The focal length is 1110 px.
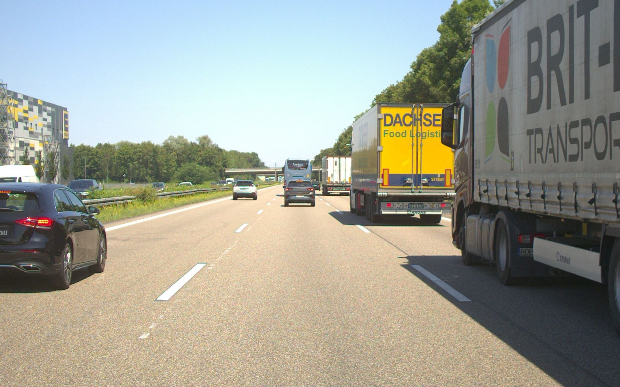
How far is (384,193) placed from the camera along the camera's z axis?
37.2m

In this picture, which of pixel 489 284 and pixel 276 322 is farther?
pixel 489 284

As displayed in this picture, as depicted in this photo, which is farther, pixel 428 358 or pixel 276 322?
pixel 276 322

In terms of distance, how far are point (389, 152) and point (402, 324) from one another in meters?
23.0

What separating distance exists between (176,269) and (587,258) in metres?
8.47

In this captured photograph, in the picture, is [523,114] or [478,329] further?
[523,114]

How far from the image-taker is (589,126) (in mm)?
11449

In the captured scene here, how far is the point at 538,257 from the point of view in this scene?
46.0 ft

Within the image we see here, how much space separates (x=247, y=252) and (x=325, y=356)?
13146 millimetres

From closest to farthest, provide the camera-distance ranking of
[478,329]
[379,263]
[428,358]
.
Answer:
1. [428,358]
2. [478,329]
3. [379,263]

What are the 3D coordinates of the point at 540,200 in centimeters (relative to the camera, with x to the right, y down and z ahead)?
(285, 13, 1360)

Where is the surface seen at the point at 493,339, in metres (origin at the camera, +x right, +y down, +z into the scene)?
(1.77, 1.42, 10.55)

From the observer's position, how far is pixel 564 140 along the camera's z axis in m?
12.4

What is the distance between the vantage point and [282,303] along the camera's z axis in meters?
13.5

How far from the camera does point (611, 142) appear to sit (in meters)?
10.6

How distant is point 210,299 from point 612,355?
19.4 ft

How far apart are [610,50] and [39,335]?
20.2 ft

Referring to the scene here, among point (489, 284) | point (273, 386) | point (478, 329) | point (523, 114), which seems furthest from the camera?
point (489, 284)

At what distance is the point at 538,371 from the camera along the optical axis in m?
8.83

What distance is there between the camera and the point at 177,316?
1224 cm

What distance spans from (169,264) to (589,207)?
9446 mm

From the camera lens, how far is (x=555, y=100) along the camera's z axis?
42.6 feet

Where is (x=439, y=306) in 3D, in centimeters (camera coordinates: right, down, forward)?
(158, 140, 1331)
